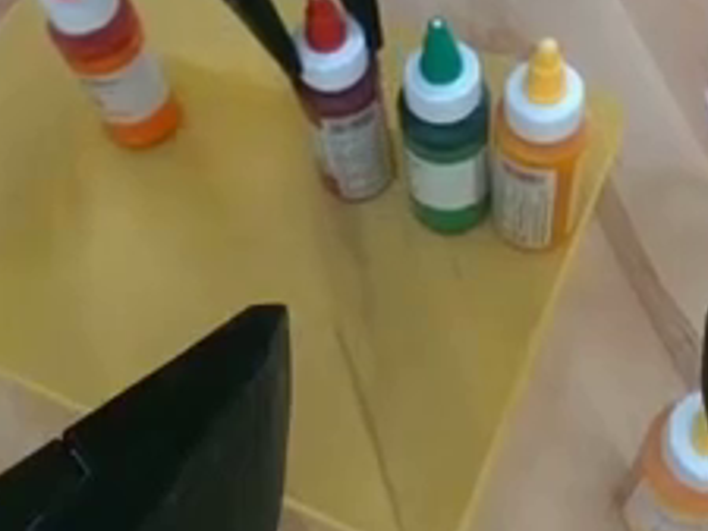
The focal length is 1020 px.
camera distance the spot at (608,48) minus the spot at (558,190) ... 8.9 centimeters
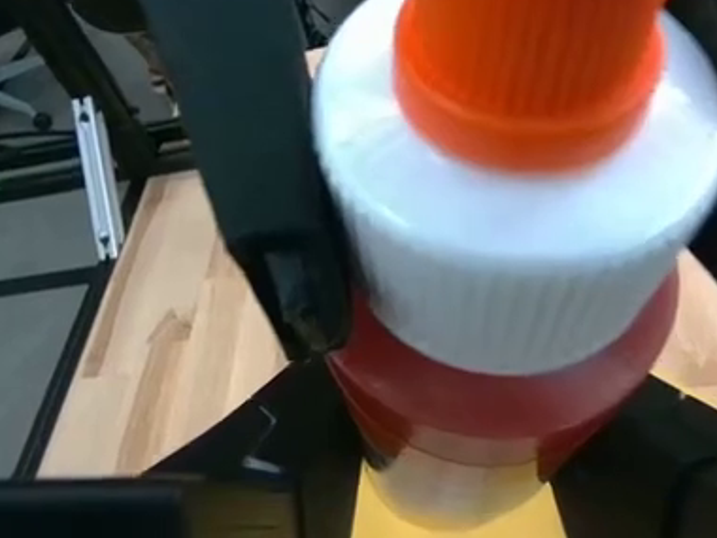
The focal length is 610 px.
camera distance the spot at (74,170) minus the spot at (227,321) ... 17.3 centimeters
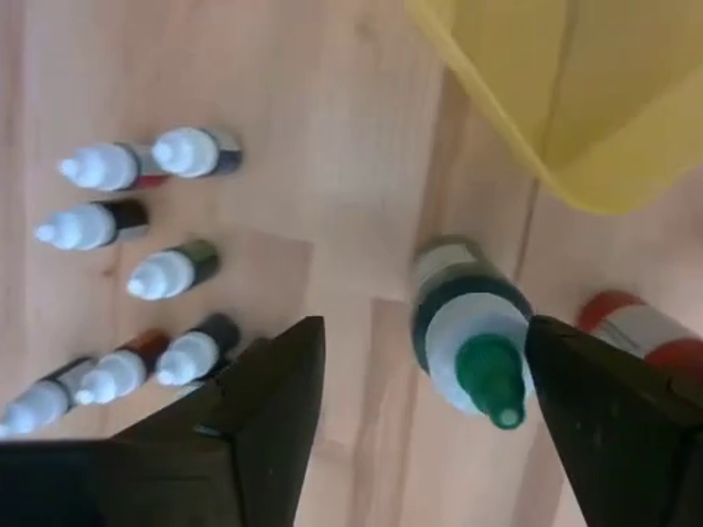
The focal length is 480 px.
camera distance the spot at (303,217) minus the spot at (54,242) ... 2.9 centimeters
